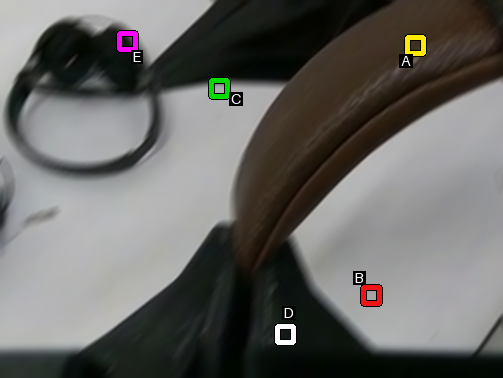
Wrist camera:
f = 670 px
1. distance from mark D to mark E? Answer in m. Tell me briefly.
Around 0.633 m, point to point.
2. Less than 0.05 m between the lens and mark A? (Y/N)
N
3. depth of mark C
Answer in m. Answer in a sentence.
That's 0.728 m.
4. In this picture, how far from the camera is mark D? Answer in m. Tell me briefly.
0.087 m, roughly.
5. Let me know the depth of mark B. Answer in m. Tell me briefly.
Close to 0.589 m.
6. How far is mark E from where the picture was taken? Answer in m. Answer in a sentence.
It's about 0.683 m away.
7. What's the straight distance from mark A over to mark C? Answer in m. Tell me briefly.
Roughly 0.639 m in a straight line.
